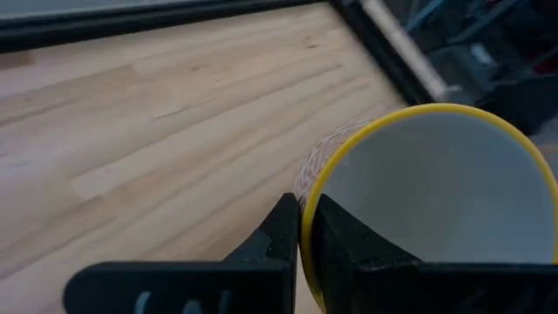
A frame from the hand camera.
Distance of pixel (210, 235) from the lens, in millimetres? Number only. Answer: 275
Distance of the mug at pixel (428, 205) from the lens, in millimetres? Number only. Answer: 133
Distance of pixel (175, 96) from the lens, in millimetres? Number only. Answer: 315
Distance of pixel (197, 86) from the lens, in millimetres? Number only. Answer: 334
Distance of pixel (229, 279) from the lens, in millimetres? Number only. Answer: 34
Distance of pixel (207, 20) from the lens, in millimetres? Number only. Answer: 382
